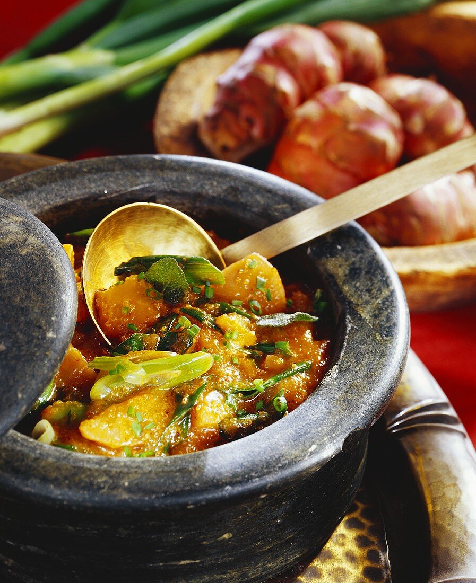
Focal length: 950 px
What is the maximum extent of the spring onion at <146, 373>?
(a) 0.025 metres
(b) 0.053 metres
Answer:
b
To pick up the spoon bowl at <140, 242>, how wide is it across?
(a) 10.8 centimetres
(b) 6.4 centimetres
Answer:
b
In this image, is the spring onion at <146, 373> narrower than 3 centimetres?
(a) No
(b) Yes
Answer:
b
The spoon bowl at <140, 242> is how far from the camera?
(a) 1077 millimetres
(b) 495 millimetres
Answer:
b
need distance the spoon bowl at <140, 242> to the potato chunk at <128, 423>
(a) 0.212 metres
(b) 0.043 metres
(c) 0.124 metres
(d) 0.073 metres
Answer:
c
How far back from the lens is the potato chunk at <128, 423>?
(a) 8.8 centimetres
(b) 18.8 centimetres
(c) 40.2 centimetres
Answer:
c
